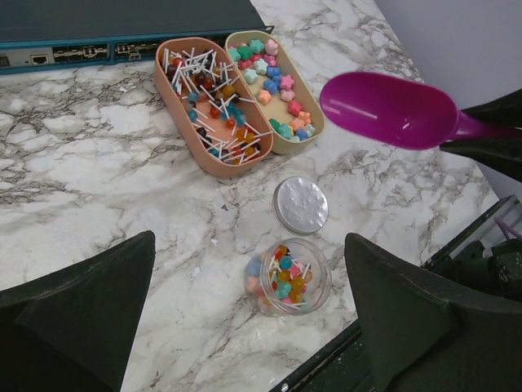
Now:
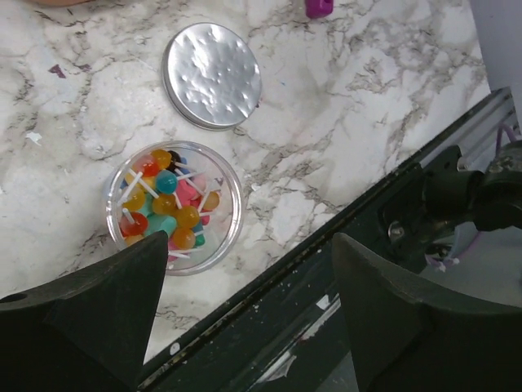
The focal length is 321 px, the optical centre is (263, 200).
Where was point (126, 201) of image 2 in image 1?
[268, 271]
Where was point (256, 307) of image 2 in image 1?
[339, 359]
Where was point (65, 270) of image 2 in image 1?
[227, 318]
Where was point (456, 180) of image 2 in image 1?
[480, 262]
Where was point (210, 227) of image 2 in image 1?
[307, 294]
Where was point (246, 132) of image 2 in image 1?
[321, 236]
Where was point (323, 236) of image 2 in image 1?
hidden
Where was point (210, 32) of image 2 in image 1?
[298, 181]
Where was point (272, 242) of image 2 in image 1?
[345, 310]
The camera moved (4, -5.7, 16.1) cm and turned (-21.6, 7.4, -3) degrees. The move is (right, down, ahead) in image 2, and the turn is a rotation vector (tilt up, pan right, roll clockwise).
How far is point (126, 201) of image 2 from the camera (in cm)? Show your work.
In image 1: (268, 271)
Lens distortion: small
With the camera's turn undone = (268, 271) rotated by (21.6, -7.4, 3) degrees = (226, 147)
Disparity in x = 226 - 126 = 100 px
Pixels from centre = 226 - 263 = -37 px
Depth = (focal length × move right - pixels from centre × move ahead) / disparity = (321 × 4 - (-37) × 16.1) / 100 = (1284 - (-595.7)) / 100 = 1879.7 / 100 = 18.8 cm
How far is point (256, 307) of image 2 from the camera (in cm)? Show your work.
In image 1: (339, 359)
Lens distortion: small
With the camera's turn undone = (339, 359) rotated by (21.6, -7.4, 3) degrees = (286, 227)
Disparity in y = 227 - 307 = -80 px
Pixels from centre = 227 - 200 = 27 px
Depth = (focal length × move down - pixels from centre × move ahead) / disparity = (321 × (-5.7) - 27 × 16.1) / (-80) = (-1829.7 - 434.7) / (-80) = -2264.4 / (-80) = 28.3 cm
